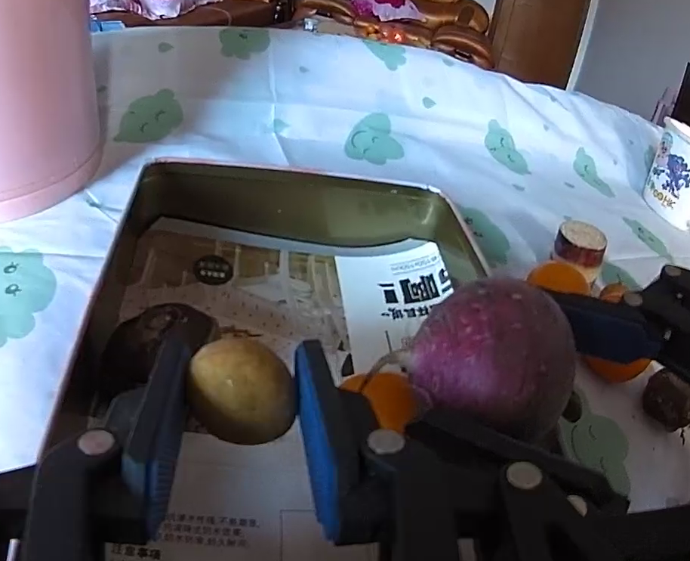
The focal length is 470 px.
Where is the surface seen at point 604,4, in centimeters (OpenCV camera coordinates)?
(249.9, -229.6, 311.9)

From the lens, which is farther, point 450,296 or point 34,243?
point 34,243

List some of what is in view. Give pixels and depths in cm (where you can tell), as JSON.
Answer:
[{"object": "white mug", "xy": [685, 174]}, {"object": "small brown fruit", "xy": [673, 398]}, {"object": "metal tray", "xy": [293, 193], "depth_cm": 21.8}, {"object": "dark purple fruit", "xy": [156, 334]}, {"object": "orange", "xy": [383, 398]}, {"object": "small yellow-brown round fruit", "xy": [241, 389], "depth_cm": 10.0}]

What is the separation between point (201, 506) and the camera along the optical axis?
0.429ft

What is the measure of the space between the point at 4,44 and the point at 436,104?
13.86 inches

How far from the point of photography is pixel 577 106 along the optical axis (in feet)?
1.519

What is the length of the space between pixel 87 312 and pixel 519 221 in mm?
293

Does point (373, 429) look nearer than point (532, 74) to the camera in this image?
Yes

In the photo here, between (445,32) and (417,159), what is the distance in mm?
3246

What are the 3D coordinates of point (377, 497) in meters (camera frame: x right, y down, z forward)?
(0.007, 0.037, 0.074)

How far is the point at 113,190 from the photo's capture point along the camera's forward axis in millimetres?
240

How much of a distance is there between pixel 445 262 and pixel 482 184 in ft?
0.512

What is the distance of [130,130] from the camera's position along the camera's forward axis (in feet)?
0.962

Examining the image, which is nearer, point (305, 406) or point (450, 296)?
point (305, 406)

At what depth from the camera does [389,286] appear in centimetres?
22.9

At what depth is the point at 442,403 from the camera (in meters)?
0.114

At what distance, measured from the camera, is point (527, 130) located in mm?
430

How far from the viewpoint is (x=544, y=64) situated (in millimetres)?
3706
